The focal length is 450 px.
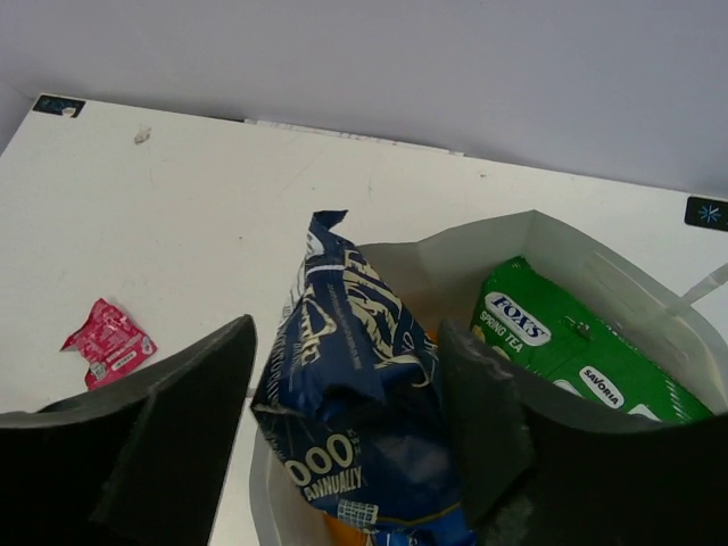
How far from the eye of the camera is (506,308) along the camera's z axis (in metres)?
0.248

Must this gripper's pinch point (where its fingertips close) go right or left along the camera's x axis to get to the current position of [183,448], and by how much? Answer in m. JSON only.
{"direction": "left", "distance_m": 0.031}

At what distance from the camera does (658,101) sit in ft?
1.252

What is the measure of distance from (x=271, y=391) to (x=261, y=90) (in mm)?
531

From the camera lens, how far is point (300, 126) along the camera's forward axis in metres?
0.612

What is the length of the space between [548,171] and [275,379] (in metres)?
0.462

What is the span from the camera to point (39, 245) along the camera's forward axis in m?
0.648

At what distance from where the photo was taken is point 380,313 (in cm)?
16.4

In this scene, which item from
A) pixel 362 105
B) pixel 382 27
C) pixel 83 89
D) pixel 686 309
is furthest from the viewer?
pixel 83 89

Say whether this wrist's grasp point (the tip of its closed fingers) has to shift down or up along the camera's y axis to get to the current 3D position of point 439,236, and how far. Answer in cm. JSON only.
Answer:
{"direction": "up", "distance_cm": 3.9}

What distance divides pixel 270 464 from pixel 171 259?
1.424ft

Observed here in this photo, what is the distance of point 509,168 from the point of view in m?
0.511

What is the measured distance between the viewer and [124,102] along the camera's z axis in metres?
0.715

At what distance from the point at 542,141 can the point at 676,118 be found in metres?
0.122

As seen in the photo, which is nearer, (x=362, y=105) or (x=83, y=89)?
(x=362, y=105)

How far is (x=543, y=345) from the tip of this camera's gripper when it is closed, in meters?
0.127

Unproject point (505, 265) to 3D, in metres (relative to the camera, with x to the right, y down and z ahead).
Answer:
(0.081, -0.008, 0.257)

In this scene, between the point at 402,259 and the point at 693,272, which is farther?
the point at 693,272

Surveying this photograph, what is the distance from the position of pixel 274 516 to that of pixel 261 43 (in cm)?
47.2

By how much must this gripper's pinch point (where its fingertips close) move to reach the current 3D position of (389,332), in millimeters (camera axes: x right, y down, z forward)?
(15, 2, 8)

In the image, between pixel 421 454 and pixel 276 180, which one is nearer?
pixel 421 454

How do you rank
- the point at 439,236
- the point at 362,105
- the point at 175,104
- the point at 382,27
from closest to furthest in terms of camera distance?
the point at 439,236
the point at 382,27
the point at 362,105
the point at 175,104

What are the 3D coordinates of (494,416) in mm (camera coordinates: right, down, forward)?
(25, 27, 87)

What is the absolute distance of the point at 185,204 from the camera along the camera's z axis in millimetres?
607

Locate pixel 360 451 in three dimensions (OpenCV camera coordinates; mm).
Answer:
(-1, 52, 134)

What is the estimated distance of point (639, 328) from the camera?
0.682 feet

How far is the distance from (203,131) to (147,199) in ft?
0.418
